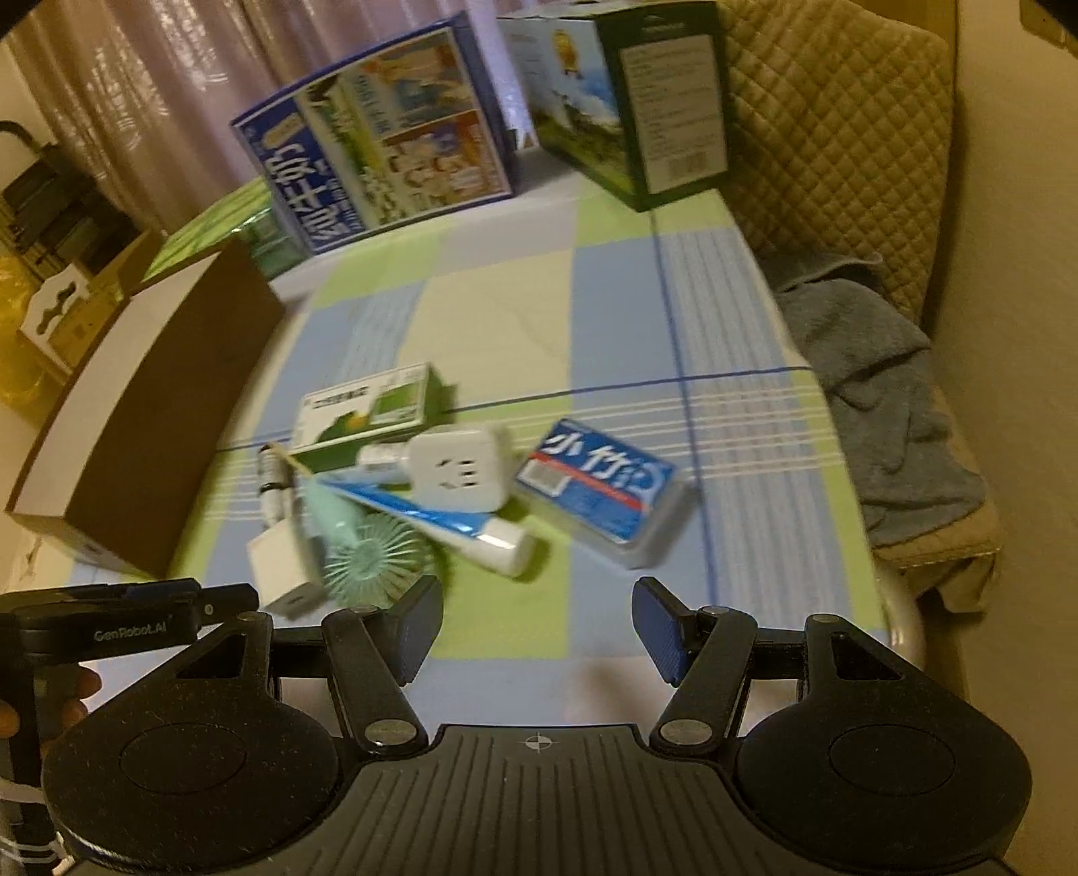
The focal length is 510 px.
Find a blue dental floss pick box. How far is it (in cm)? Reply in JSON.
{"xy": [619, 497], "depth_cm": 25.2}
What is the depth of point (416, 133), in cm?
43.9
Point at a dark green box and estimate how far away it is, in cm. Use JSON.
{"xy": [623, 83], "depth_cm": 32.7}
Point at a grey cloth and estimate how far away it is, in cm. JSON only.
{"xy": [866, 354], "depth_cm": 52.0}
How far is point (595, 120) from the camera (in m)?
0.389
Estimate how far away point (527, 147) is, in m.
0.595
